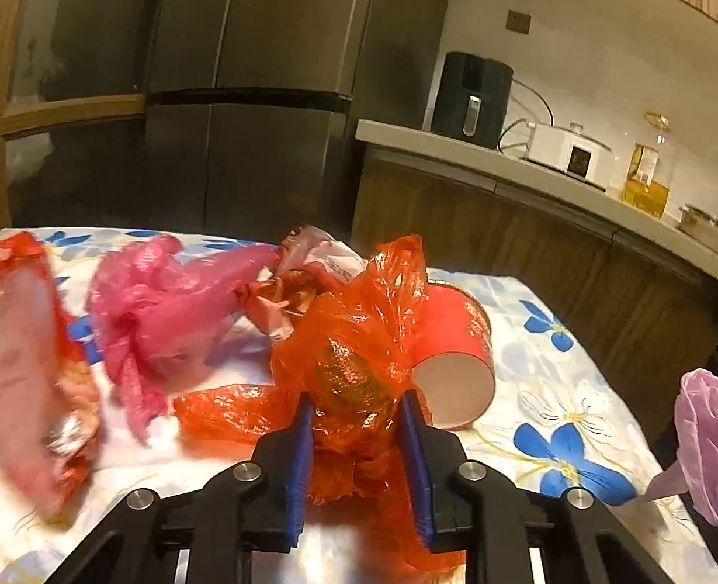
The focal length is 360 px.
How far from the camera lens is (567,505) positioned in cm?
5.9

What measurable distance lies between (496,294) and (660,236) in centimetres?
52.7

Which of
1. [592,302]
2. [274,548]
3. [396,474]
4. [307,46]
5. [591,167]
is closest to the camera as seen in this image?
[274,548]

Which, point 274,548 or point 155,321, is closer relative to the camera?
point 274,548

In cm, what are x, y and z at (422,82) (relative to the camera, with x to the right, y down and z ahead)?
(21.1, -70.8, 106.0)

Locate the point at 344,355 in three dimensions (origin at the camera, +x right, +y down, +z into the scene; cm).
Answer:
(-0.5, 2.1, 11.8)

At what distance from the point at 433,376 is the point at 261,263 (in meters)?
0.11

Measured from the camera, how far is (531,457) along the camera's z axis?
0.580 feet

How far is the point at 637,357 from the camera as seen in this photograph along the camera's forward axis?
68.7cm

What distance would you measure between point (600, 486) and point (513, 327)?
0.20 meters

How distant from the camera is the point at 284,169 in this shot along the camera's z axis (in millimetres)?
770

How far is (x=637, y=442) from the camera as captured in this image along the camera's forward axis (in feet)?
0.70

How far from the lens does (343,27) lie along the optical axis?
595 mm

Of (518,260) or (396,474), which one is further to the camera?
(518,260)

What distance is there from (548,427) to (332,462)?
17.2 cm

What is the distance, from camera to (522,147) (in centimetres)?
103.5

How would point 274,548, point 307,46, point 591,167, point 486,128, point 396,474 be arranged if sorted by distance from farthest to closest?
point 486,128 → point 591,167 → point 307,46 → point 396,474 → point 274,548

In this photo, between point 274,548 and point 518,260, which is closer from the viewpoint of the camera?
point 274,548

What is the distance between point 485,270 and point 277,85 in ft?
2.07

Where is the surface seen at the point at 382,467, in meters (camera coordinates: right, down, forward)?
(0.008, 0.061, 0.116)

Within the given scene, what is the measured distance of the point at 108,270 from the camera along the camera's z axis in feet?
0.55

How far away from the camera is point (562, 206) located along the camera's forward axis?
2.214 feet

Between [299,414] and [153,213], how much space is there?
1.15 metres
